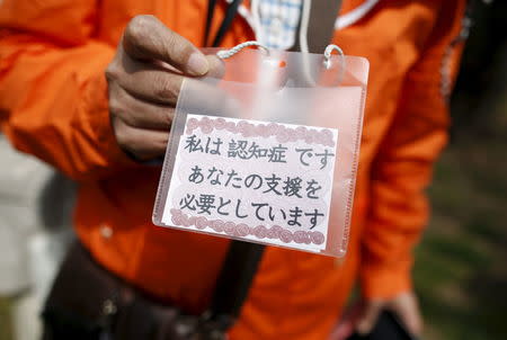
Q1. camera to the plastic card holder near [268, 152] distance pls
(1) 0.74m
(2) 0.40m
A1. (2) 0.40m

Q2. How far is the white card near [252, 180] from where the picture was taken?
(1) 4.04m
(2) 0.40m
(3) 1.87m
(4) 0.86m
A2. (2) 0.40m

Q3. 0.24m — is the spot at pixel [295, 279] closer than that to the camera?
(1) No
(2) Yes
A3. (1) No

Q4. Check whether the distance from the camera to the spot at pixel [175, 91] is below 1m.
(1) Yes
(2) No
A4. (1) Yes

Q5. What distance is the spot at pixel [433, 53] from the camera at?
(1) 1.27m
(2) 0.60m
(3) 0.28m
(4) 0.13m
A5. (2) 0.60m

Q6. How far is the spot at pixel [248, 0] from where the picture was taken?
(1) 0.46m
(2) 0.82m
A6. (1) 0.46m

